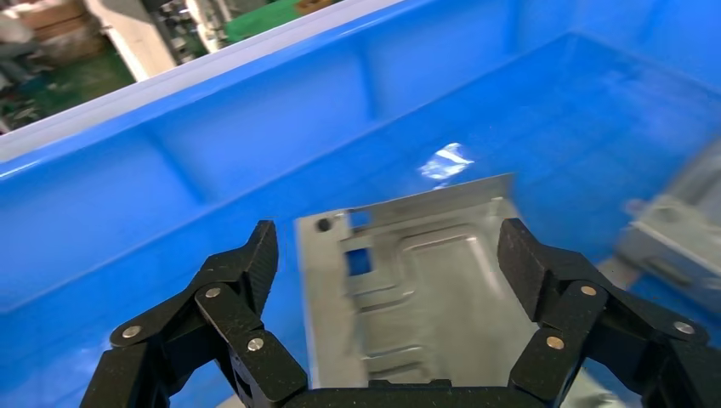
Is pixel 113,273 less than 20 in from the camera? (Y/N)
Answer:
Y
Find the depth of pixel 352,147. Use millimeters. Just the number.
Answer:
348
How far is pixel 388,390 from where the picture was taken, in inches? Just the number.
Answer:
2.9
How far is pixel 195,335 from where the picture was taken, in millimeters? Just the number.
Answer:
102
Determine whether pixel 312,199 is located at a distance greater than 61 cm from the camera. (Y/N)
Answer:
N
